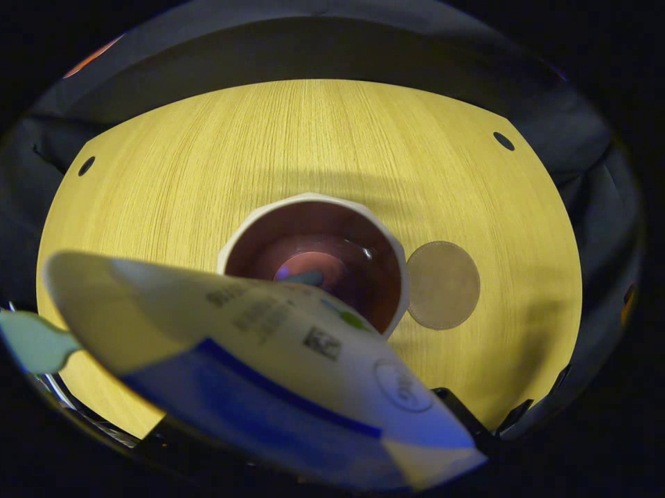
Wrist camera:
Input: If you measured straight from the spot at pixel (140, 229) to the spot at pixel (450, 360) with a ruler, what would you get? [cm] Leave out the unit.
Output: 29.2
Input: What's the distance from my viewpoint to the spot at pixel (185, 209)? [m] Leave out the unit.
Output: 0.141
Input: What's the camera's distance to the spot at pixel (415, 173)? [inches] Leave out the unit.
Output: 6.9
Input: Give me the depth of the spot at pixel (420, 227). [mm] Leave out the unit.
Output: 164
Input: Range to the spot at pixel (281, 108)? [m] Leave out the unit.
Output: 0.173
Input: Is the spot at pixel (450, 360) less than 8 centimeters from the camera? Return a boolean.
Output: false
